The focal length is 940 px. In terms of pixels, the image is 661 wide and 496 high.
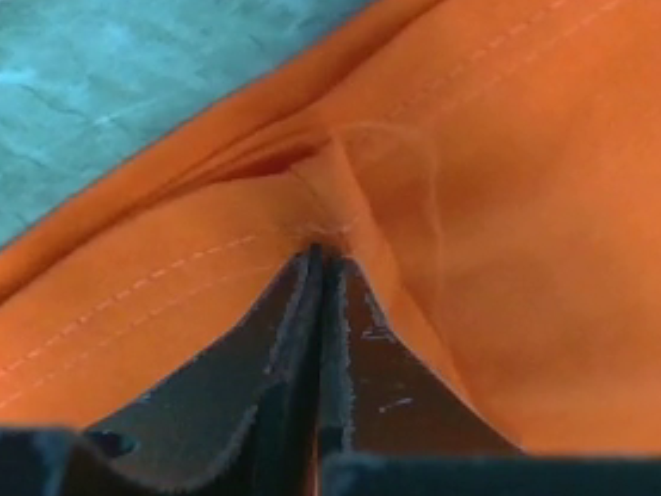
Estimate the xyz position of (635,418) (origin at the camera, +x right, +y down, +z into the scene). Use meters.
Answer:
(0.066, 0.036, 0.201)

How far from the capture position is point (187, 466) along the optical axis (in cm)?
7.2

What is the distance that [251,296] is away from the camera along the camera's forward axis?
167 millimetres

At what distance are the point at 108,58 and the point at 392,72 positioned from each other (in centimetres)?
4.5

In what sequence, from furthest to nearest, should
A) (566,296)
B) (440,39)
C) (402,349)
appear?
(566,296) > (440,39) > (402,349)

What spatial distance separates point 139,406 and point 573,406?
0.13 m

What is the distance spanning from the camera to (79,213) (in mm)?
161

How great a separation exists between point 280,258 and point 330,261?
0.067ft

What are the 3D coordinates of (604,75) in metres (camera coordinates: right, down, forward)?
(0.047, -0.029, 0.155)

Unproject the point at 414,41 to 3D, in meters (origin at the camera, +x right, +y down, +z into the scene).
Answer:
(0.013, -0.033, 0.147)

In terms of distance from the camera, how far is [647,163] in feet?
0.55

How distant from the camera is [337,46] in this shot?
14.7cm

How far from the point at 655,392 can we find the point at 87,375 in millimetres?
116

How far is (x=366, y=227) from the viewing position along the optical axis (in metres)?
0.16

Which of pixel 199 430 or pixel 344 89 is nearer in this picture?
pixel 199 430

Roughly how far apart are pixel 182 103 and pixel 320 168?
0.03 meters

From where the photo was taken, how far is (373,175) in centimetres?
15.8

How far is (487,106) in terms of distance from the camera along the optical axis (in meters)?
0.15

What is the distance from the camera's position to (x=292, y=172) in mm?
155

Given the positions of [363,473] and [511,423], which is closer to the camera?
[363,473]

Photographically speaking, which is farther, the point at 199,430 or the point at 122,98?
the point at 122,98

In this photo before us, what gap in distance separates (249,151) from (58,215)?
3.5 cm

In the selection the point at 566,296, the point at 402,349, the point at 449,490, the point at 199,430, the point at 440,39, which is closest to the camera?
the point at 449,490
